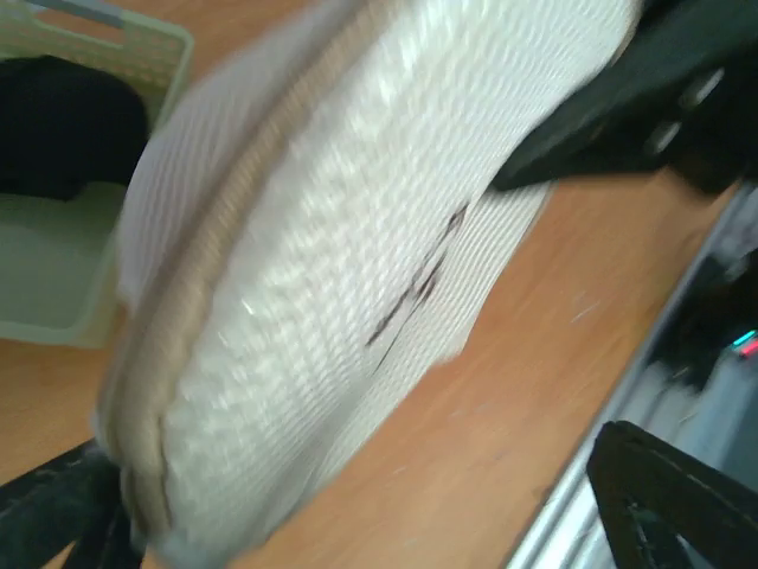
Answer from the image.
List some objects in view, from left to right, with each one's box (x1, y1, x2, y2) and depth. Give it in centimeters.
1. green plastic basket: [0, 0, 193, 347], 38.2 cm
2. black cloth: [0, 56, 148, 200], 37.8 cm

